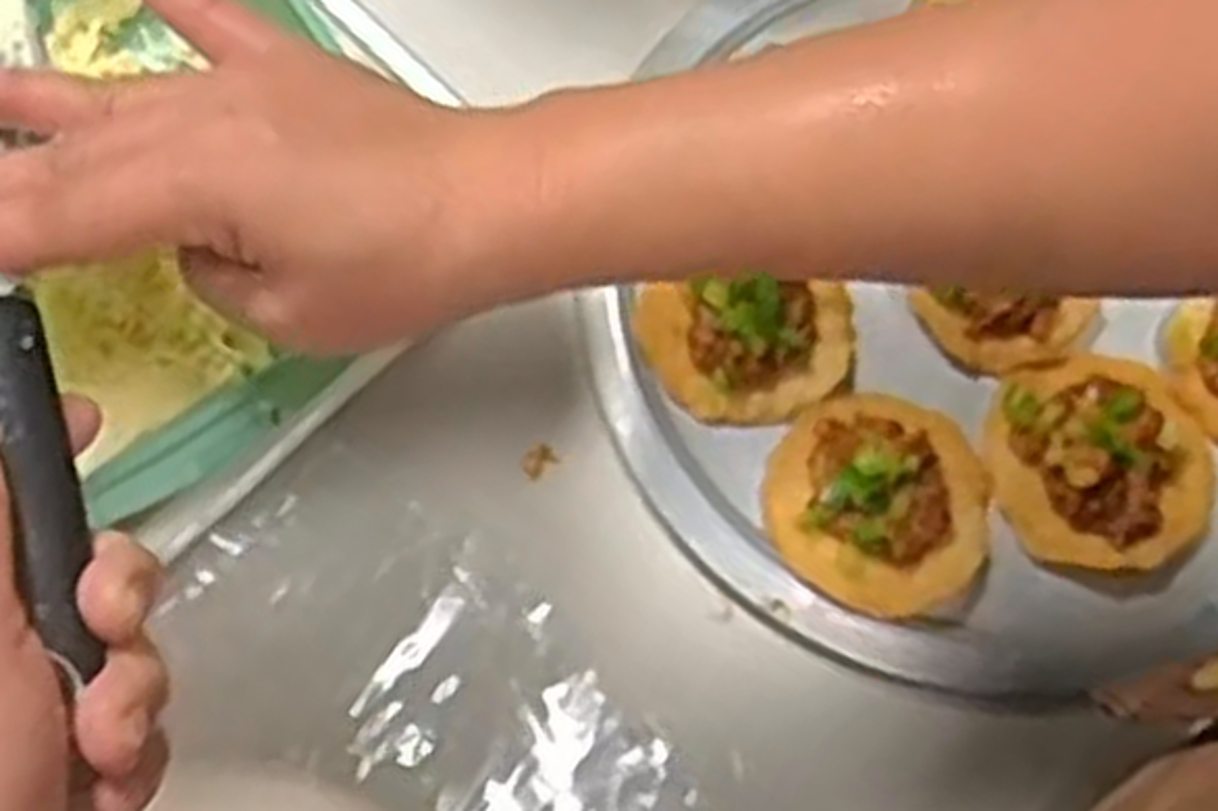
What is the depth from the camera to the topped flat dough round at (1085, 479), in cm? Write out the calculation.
Edge pixels: (985, 464), (1215, 464)
Physical span parallel to the image plane ≈ 8.4 cm
Apparent span = 1215 - 985 = 230 px
Focal length ≈ 1620 px
Depth = focal length × physical span / apparent span = 1620 × 8.4 / 230 = 59.2 cm
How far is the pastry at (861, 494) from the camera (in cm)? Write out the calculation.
Edge pixels: (760, 504), (988, 504)
Physical span parallel to the image plane ≈ 8.3 cm
Apparent span = 988 - 760 = 228 px
Depth = focal length × physical span / apparent span = 1620 × 8.3 / 228 = 59.0 cm
